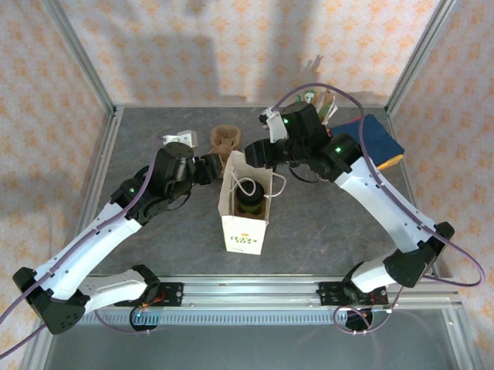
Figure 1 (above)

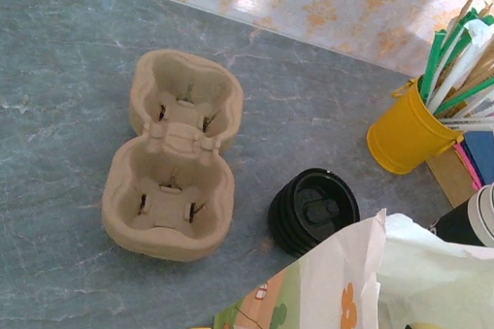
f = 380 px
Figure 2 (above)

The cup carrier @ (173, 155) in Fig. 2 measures 9.3 centimeters across.
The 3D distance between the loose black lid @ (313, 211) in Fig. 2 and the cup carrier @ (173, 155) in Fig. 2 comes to 15.3 centimeters.
